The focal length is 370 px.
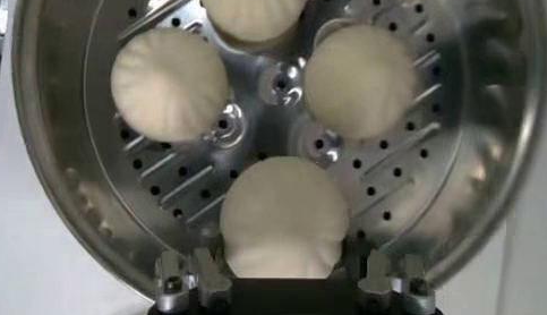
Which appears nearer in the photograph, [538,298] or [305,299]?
[305,299]

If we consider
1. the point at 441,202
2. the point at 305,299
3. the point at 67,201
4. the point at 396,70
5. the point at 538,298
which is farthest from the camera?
the point at 538,298

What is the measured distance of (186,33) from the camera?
0.237 metres

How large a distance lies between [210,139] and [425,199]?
16.4cm

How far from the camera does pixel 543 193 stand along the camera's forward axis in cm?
40.4

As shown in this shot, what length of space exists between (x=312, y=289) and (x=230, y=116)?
15.0cm

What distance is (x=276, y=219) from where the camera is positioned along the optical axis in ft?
0.763

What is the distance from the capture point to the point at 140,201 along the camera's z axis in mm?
268

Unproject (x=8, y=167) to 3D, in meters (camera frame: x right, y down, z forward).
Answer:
(-0.294, 0.011, 0.402)

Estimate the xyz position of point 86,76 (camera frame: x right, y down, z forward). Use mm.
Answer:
(-133, -58, 260)

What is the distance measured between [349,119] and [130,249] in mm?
157

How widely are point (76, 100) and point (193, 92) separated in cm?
9.1

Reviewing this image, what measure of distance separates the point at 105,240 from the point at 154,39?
4.85 inches

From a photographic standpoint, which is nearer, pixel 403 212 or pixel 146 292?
pixel 146 292

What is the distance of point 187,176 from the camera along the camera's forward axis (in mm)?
272

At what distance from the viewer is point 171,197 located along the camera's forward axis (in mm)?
272

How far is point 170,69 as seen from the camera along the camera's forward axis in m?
0.221

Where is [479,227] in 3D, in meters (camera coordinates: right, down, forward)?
(0.117, 0.039, 0.211)

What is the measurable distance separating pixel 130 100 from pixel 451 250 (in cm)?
20.8

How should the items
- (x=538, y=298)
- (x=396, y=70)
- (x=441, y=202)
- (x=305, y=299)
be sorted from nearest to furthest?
(x=305, y=299)
(x=396, y=70)
(x=441, y=202)
(x=538, y=298)

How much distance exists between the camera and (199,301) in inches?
5.90

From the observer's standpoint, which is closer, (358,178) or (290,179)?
(290,179)

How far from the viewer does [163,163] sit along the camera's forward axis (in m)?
0.271
